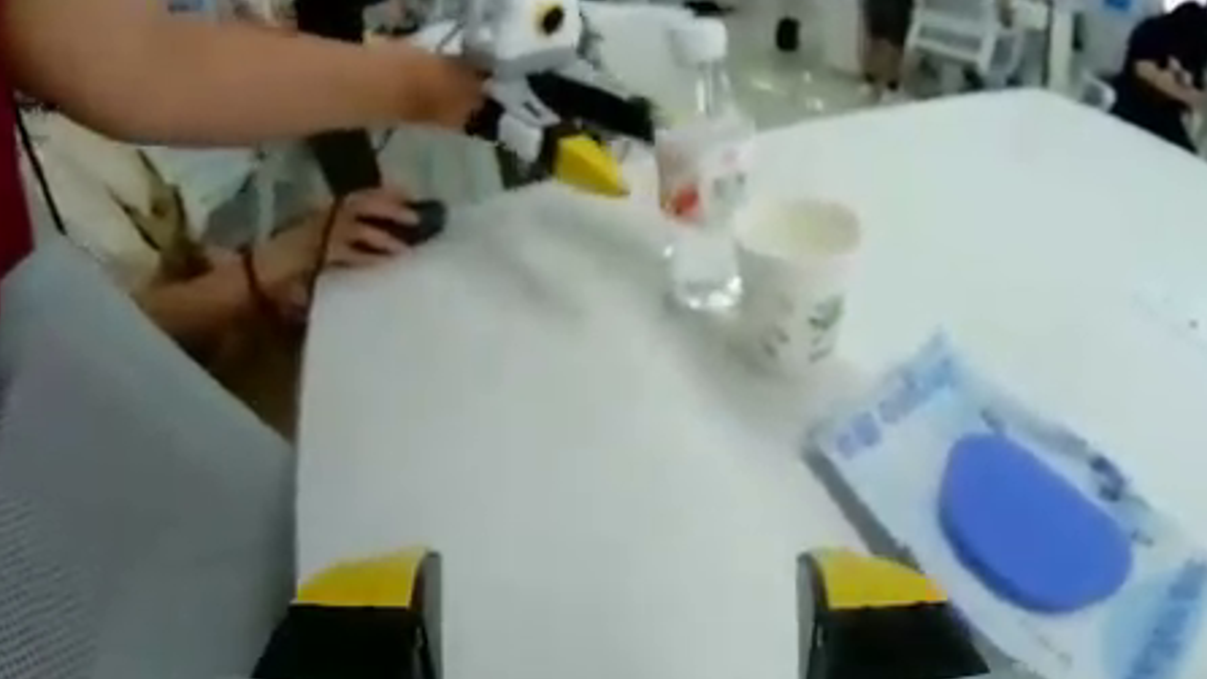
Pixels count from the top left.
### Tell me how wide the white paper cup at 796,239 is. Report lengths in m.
0.053

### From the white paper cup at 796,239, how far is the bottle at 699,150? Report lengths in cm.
7.3

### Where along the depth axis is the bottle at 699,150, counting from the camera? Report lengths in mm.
311

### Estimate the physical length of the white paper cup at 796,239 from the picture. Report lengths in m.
0.096

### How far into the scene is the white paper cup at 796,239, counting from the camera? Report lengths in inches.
11.9

